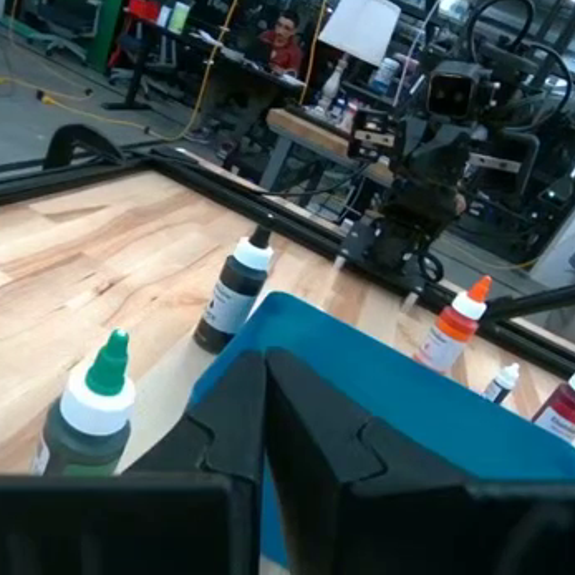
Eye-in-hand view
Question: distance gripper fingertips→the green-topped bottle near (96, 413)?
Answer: 11.3 centimeters

